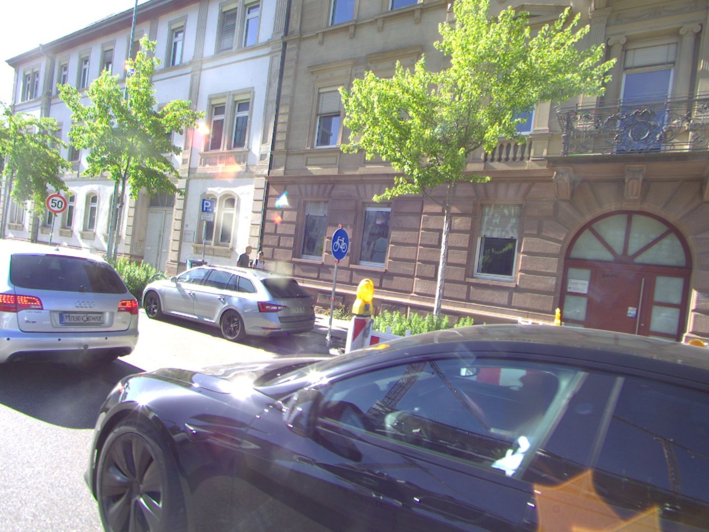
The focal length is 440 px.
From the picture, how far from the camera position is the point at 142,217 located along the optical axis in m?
20.1

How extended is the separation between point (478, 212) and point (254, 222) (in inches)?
320

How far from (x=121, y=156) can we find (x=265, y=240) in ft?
17.0

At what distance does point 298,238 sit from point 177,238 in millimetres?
6485

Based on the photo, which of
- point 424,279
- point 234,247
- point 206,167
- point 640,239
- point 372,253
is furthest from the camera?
point 206,167

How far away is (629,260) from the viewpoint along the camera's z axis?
10557 millimetres

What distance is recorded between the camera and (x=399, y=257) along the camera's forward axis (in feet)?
42.1

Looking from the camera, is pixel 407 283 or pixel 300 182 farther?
pixel 300 182

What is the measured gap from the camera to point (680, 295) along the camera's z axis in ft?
33.0

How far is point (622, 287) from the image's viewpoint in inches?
417

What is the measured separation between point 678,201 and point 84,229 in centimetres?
2478

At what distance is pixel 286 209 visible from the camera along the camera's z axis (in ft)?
49.8

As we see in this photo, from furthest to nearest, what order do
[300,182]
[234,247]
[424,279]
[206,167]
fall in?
[206,167]
[234,247]
[300,182]
[424,279]

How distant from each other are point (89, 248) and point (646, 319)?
2373 cm

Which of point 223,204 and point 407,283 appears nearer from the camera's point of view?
point 407,283

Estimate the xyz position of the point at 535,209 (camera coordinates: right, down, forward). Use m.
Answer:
(4.39, -1.32, 10.98)

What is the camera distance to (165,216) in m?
19.6

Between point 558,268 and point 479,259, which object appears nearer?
point 558,268

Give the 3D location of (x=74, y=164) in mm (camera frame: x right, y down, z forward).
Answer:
(-15371, -5356, 23318)

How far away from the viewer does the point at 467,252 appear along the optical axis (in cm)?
1174

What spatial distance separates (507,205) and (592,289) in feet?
9.16

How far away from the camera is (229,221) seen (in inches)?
674

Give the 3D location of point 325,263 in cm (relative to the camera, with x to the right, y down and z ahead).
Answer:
(-95, -9, 1411)
